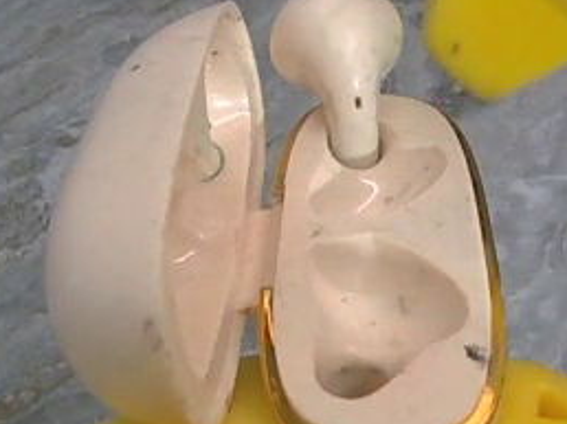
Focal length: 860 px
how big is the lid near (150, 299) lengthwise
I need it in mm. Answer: roughly 36 millimetres
